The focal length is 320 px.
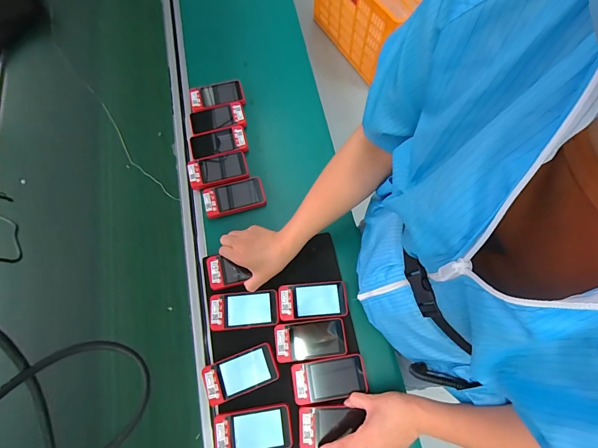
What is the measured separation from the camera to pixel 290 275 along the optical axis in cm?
58.4

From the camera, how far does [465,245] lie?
21.5cm

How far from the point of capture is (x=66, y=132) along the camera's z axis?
1.026 meters

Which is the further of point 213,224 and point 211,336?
point 213,224

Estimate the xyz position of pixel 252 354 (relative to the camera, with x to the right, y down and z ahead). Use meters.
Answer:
(-0.079, 0.221, 0.542)

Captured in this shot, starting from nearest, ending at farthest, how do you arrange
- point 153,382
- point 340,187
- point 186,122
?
point 340,187, point 153,382, point 186,122

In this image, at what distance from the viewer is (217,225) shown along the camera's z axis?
0.656 metres

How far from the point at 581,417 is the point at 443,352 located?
7.37 inches

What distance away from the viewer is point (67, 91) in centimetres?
94.8

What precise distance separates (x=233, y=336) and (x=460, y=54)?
0.508 meters

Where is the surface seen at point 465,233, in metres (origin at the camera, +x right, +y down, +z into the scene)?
(0.111, 0.006, 0.215)

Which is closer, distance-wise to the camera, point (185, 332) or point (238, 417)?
point (238, 417)

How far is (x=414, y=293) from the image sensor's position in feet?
1.220

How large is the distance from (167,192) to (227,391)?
402 mm

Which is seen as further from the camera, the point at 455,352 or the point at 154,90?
the point at 154,90

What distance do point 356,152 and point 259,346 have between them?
0.358 m

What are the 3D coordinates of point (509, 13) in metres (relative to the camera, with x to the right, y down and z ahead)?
(0.129, -0.129, 0.196)

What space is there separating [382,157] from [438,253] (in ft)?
0.690

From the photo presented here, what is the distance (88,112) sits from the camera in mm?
1023

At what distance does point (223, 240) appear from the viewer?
1.866 ft

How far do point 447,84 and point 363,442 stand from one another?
0.465 meters

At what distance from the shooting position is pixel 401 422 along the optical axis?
0.442m

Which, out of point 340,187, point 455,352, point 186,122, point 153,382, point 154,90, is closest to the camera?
point 455,352
